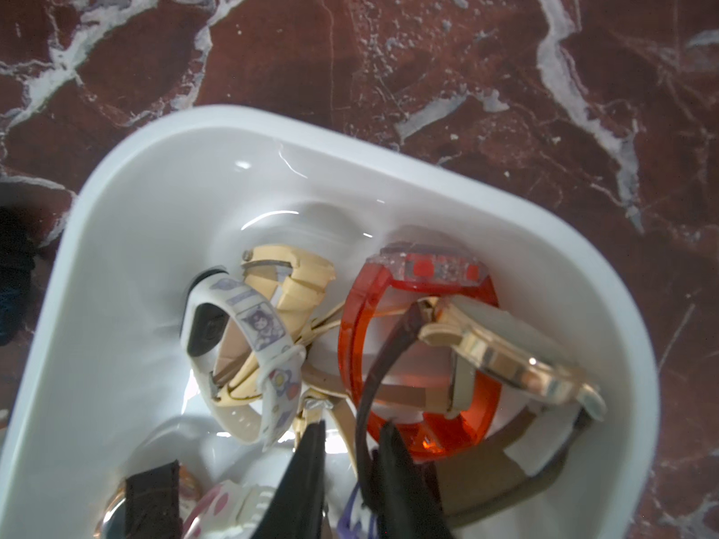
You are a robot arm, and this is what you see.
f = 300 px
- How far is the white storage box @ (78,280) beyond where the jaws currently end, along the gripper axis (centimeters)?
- 2.1cm in the pointing direction.
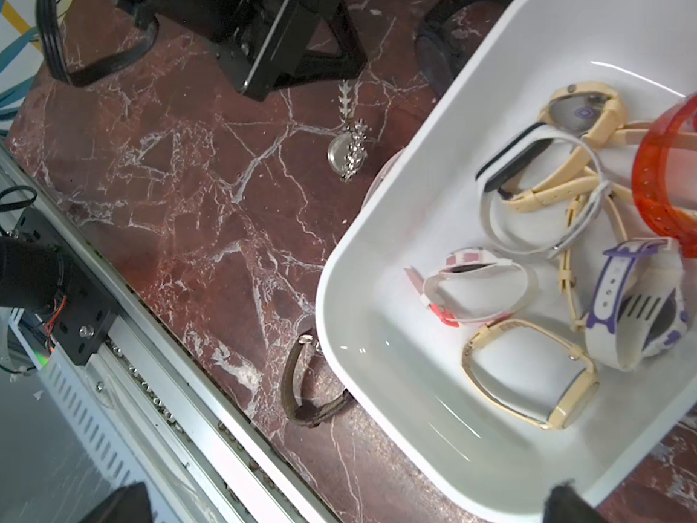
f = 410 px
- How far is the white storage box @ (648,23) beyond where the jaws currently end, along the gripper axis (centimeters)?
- 17.9cm in the pointing direction.
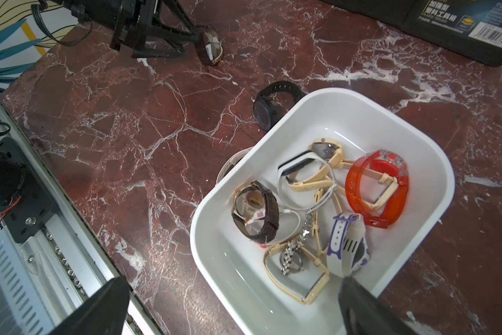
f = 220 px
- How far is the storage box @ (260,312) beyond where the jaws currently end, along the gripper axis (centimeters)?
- 7.7cm in the pointing direction.
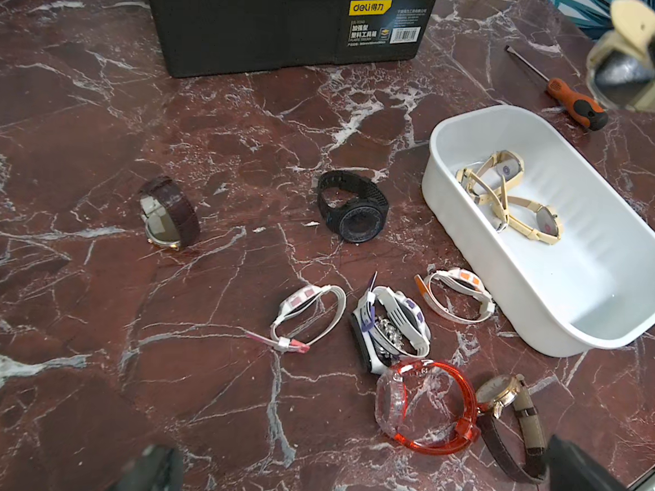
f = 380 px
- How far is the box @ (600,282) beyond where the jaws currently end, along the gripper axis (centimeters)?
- 27.8cm in the pointing direction.
